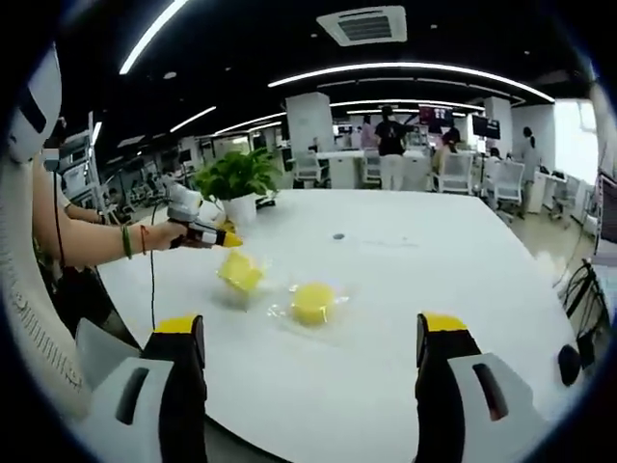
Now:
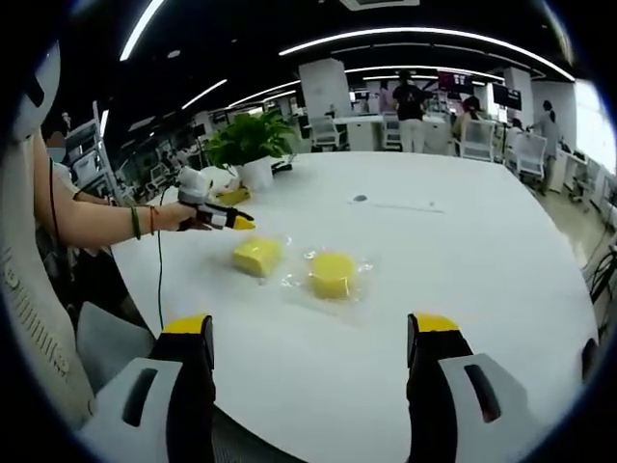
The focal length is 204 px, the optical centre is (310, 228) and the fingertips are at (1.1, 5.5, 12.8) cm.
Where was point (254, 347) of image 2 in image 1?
[243, 366]
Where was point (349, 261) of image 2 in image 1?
[328, 292]
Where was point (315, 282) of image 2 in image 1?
[298, 311]
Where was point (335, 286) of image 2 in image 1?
[316, 315]
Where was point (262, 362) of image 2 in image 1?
[251, 379]
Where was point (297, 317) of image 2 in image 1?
[282, 341]
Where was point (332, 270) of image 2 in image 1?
[313, 301]
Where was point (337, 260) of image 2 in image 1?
[318, 290]
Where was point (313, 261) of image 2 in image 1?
[296, 294]
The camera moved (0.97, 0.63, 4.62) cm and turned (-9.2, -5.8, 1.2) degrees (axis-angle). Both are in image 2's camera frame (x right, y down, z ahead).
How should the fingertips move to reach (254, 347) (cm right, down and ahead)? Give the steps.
In image 1: (243, 366)
Lens distortion: too large to triangulate
Depth by eye ≈ 26.4 cm
Right of the camera ≈ -8.6 cm
Down from the camera ≈ 18.3 cm
Offset = (right, down, depth) - fingertips = (-8.6, 18.3, 26.4) - (1.1, 5.5, 12.8) = (-9.7, 12.8, 13.6) cm
Between the fingers? no
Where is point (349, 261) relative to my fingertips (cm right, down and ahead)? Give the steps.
In image 1: (328, 292)
Lens distortion: small
With the camera's turn undone = (328, 292) rotated by (9.2, 5.8, -1.2) degrees = (349, 257)
Parallax in y = 257 - 261 = -4 px, too small to triangulate
Depth by eye ≈ 33.3 cm
Right of the camera ≈ 6.6 cm
Down from the camera ≈ 5.6 cm
Offset = (right, down, depth) - fingertips = (6.6, 5.6, 33.3) - (1.1, 5.5, 12.8) = (5.5, 0.1, 20.5) cm
Between the fingers? no
